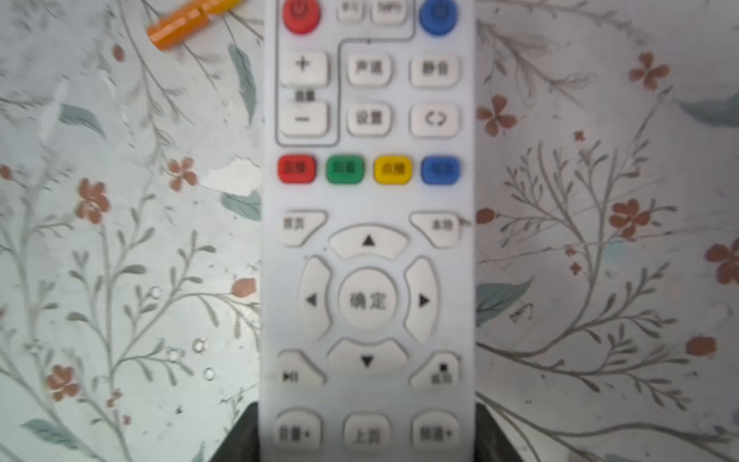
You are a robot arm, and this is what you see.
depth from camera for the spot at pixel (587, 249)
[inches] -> 5.2 inches.
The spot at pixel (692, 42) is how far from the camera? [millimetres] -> 128 millimetres.
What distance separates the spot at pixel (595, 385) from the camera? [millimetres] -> 131 millimetres.
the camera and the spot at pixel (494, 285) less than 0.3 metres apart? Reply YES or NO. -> YES.
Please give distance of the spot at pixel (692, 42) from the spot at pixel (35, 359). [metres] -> 0.296 metres.
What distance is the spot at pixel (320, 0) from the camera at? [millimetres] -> 78 millimetres.
